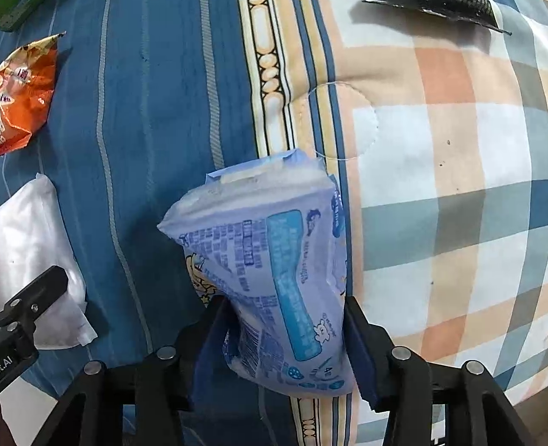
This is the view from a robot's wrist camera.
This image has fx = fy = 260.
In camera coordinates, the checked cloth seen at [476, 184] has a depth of 0.098 m.
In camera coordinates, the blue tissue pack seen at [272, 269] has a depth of 0.079 m.
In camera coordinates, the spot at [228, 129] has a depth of 0.108 m.
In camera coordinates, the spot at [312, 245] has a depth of 0.082 m.
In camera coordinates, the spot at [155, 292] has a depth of 0.128 m.
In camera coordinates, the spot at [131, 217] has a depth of 0.121 m.
